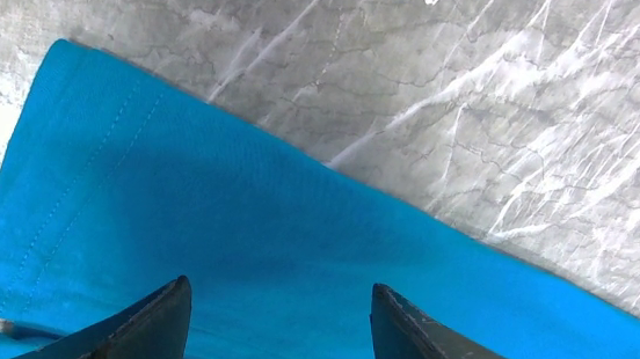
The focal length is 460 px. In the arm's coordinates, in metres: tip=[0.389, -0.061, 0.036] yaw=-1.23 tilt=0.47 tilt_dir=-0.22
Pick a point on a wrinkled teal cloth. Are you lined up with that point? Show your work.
Wrinkled teal cloth: at (132, 185)
Going straight down, the gripper lands at: (266, 258)
Gap right in the picture ≈ -0.042 m
Gap up in the picture ≈ 0.033 m
Picture right, in the arm's axes = (cos(yaw), sin(yaw)) = (cos(-1.23), sin(-1.23)) = (0.334, -0.942)
Picture up, in the arm's axes = (-sin(yaw), cos(yaw)) = (0.942, 0.334)
Move = gap right * picture right + gap up * picture up = -0.042 * (0.334, -0.942) + 0.033 * (0.942, 0.334) = (0.017, 0.051) m
Target = tip + move = (0.389, -0.061) + (0.017, 0.051) = (0.406, -0.010) m
Distance to move = sqrt(0.017^2 + 0.051^2) = 0.054 m
Lined up (within 0.02 m)? 0.054 >= 0.02, so no
